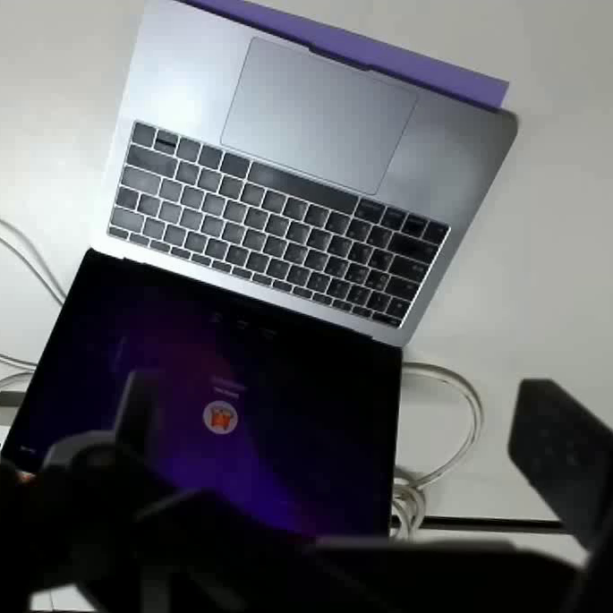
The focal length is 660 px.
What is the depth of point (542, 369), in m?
0.615
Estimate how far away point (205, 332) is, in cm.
56.8
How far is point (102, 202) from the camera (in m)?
0.562
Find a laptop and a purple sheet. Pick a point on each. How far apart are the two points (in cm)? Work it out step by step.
Laptop: at (301, 171), depth ≈ 53.5 cm
Purple sheet: at (416, 68), depth ≈ 50.2 cm
Offset in the image plane ≈ 11.0 cm
Depth offset = 53.5 − 50.2 = 3.3 cm
Distance = √(offset in the image plane² + depth offset²) = √(11.0² + 3.3²) = 11.5 cm
